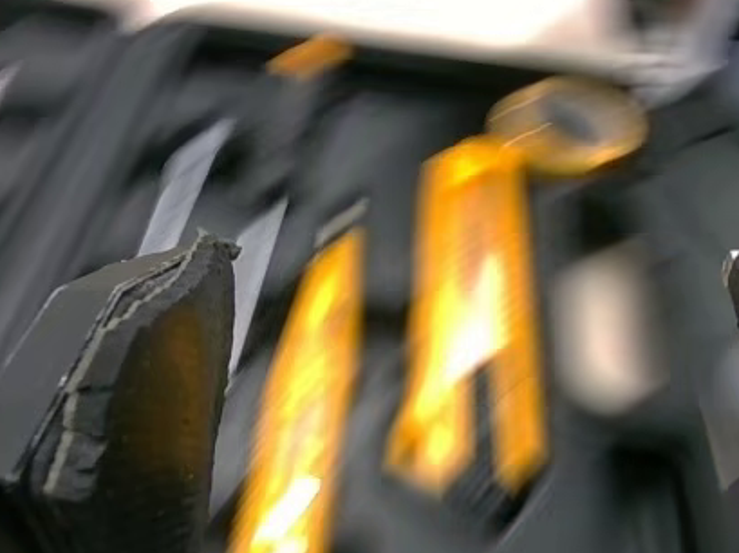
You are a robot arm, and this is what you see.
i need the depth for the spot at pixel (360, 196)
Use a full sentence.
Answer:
The spot at pixel (360, 196) appears at a camera distance of 25.7 centimetres.
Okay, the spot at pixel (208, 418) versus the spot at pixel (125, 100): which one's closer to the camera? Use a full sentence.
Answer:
Comparing the spot at pixel (208, 418) with the spot at pixel (125, 100), the nearer to the camera is the spot at pixel (208, 418).
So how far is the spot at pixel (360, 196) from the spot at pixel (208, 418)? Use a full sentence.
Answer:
The 3D distance between the spot at pixel (360, 196) and the spot at pixel (208, 418) comes to 17.8 centimetres.
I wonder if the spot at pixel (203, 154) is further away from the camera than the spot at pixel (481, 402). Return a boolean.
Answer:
true
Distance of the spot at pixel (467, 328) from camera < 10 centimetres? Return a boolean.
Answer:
false
